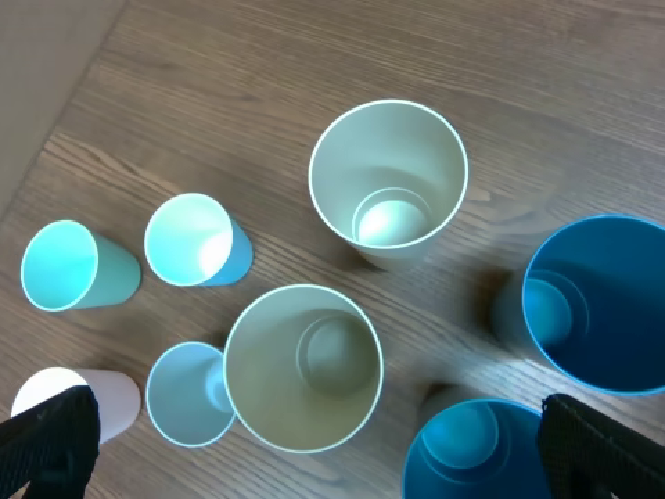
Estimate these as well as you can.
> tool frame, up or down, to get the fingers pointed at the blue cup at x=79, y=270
Down.
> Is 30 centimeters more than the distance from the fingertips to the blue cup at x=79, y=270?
No.
